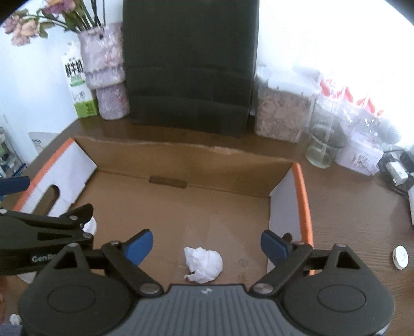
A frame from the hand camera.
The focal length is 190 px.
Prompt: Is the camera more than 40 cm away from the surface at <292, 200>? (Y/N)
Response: N

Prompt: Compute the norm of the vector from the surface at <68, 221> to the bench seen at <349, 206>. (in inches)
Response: 14.2 in

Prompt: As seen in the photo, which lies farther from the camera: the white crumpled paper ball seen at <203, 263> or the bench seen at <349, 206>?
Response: the bench

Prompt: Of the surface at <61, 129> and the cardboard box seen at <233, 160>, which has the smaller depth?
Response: the cardboard box seen at <233, 160>

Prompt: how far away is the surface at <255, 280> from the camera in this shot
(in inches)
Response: 7.3 in

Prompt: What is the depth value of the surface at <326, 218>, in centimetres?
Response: 23.6 cm

